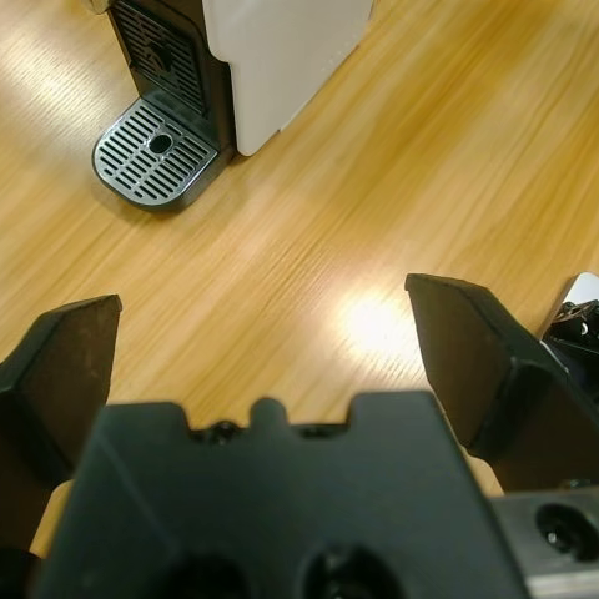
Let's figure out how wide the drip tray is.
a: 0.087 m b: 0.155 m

a

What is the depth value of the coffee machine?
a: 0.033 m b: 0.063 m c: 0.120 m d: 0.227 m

d

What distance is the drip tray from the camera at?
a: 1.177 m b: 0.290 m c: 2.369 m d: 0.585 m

b

